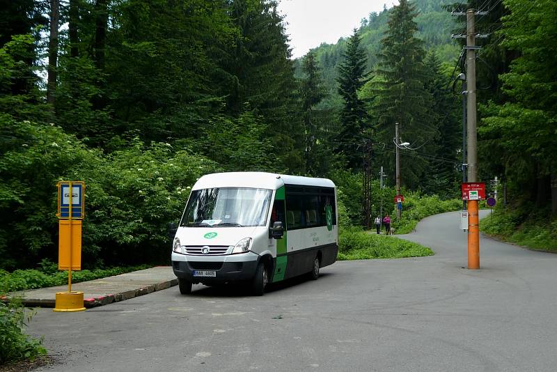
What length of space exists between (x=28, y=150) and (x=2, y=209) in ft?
5.90

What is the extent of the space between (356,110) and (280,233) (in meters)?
61.8

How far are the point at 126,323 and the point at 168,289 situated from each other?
5.30 meters

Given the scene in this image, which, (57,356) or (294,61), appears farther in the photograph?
(294,61)

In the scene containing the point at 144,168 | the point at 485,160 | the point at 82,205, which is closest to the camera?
the point at 82,205

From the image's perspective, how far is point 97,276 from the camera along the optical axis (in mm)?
17609

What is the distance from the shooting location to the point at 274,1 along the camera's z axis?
48.2m

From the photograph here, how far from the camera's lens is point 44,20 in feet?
87.9

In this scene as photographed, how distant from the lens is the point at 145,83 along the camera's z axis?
32500 millimetres

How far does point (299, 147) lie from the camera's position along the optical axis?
54.8m

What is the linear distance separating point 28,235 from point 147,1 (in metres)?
17.7

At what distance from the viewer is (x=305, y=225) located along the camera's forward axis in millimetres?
16906

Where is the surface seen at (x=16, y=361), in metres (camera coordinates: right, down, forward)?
(-2.99, 2.00, 7.26)

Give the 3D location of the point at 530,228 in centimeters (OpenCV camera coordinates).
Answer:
(1443, 246, 3653)

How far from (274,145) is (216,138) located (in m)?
13.0

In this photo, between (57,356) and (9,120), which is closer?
(57,356)

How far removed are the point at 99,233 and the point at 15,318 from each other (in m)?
11.7

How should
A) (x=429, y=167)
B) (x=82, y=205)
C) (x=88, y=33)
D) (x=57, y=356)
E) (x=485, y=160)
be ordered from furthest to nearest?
(x=429, y=167) > (x=485, y=160) > (x=88, y=33) > (x=82, y=205) > (x=57, y=356)

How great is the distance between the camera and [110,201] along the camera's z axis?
19.8 m

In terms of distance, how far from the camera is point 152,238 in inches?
811

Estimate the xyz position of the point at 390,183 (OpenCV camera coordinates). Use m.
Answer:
(13.33, -0.29, 76.00)

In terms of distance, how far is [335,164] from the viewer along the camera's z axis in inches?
2724

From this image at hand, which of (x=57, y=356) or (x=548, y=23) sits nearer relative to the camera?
(x=57, y=356)
